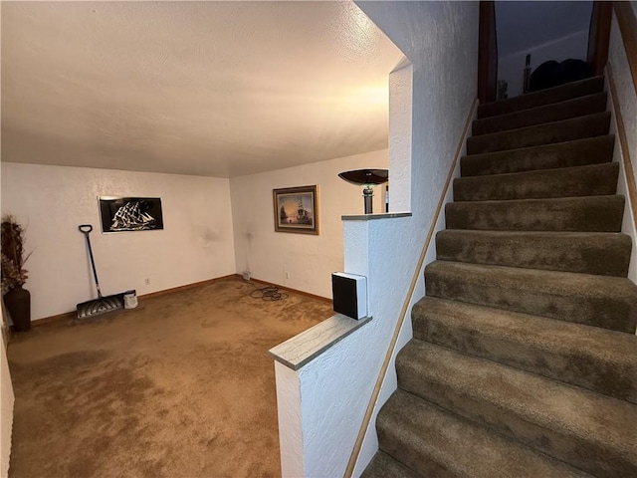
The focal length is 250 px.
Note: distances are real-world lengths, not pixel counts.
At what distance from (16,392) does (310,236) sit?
3224 mm

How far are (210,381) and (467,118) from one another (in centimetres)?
324

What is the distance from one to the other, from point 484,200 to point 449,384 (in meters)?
1.34

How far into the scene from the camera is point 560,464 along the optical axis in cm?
92

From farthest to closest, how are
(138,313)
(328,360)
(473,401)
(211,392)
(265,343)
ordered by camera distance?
(138,313) → (265,343) → (211,392) → (473,401) → (328,360)

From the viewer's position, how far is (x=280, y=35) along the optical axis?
1075mm

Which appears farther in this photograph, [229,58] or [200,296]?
[200,296]

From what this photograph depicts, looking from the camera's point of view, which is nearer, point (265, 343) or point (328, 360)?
point (328, 360)

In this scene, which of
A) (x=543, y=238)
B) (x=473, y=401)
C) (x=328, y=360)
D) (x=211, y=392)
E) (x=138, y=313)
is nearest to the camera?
(x=328, y=360)

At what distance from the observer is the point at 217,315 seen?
134 inches

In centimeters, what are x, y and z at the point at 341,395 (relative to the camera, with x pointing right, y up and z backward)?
(9, -62, -100)

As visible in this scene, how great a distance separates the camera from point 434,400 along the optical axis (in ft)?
3.97

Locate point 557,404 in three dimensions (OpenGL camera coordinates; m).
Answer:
(0.92, -0.64, -0.96)

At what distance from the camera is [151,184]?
13.5ft

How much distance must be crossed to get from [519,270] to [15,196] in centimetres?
520

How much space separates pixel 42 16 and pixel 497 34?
190 inches

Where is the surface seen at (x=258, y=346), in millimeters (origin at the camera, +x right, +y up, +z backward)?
(-618, -1098, -2572)

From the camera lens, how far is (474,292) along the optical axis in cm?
142

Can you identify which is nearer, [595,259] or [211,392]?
[595,259]

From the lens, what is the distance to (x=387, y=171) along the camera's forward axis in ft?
4.93

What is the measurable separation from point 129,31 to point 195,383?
7.39 ft

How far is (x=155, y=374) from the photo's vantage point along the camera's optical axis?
2154 mm

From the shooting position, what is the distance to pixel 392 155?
1420mm
